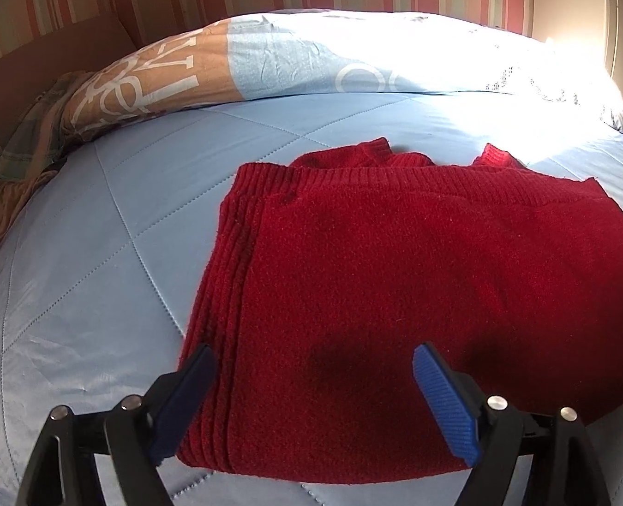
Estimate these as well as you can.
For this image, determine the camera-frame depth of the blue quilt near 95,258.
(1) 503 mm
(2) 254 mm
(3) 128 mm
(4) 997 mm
2

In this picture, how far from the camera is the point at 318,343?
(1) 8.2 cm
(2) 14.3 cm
2

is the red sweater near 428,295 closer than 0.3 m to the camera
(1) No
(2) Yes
2

